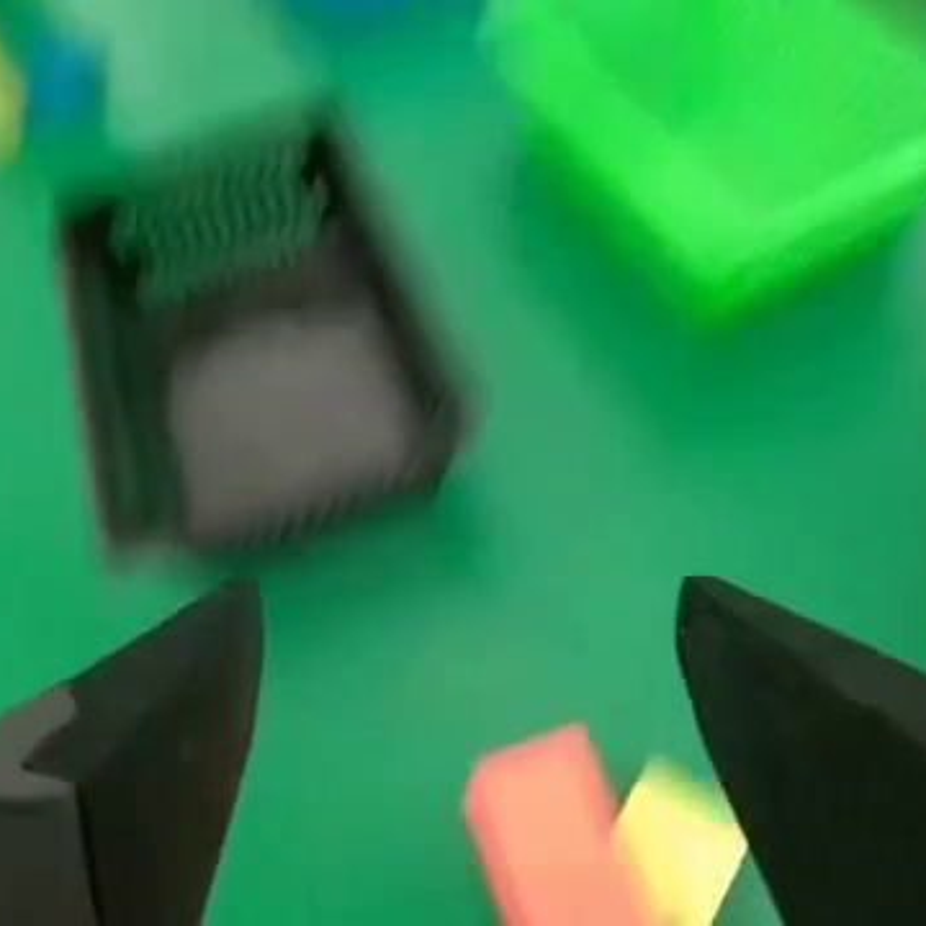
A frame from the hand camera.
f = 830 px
(1) If the yellow-green block at (685, 842) were turned to face away from the red block at (538, 816), which way would it face in the image, left or right?
Solution: Right
(2) Suppose I rotate this shot 90° counterclockwise to make it portrait. Will the red block at (538, 816) sit lower or higher in the frame than the yellow-green block at (685, 842)?
Solution: Lower
